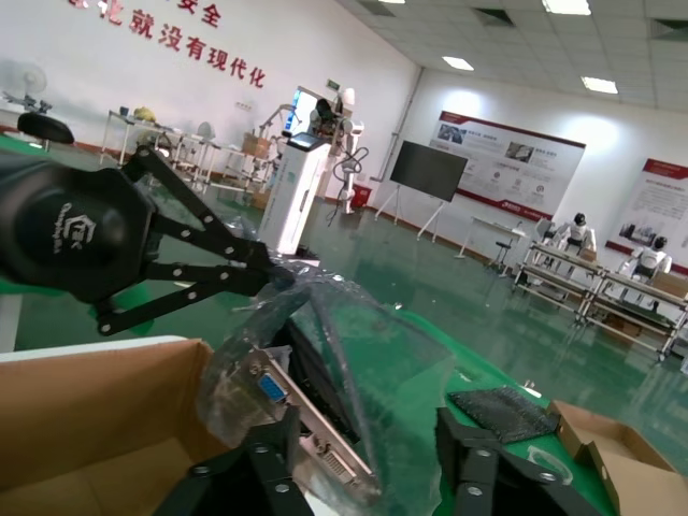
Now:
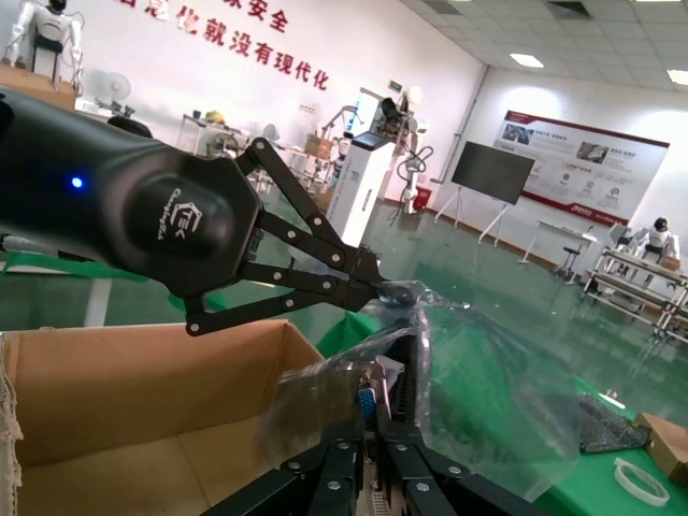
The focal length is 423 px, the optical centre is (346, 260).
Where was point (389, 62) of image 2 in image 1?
[326, 62]
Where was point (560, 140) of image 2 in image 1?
[490, 140]
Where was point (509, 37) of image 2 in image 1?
[440, 40]
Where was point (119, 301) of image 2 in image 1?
[35, 316]
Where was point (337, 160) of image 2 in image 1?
[275, 159]
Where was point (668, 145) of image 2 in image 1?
[584, 146]
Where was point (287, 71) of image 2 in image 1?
[221, 67]
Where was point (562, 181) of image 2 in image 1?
[493, 179]
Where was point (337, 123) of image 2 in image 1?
[274, 121]
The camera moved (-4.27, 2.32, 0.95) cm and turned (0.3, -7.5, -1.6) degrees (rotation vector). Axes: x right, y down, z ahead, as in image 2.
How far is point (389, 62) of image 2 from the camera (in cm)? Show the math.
In image 1: (326, 62)
Lens distortion: small
With the camera's turn undone = (326, 62) rotated by (-0.3, 7.5, 1.6) degrees = (387, 64)
Disparity in x = 387 - 389 = -2 px, too small to triangulate
Estimated depth ≈ 739.7 cm
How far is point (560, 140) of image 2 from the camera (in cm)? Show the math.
In image 1: (490, 140)
Lens distortion: small
With the camera's turn undone = (490, 140) rotated by (-0.3, 7.5, 1.6) degrees = (558, 141)
Disparity in x = 558 - 560 = -2 px, too small to triangulate
Estimated depth ≈ 730.8 cm
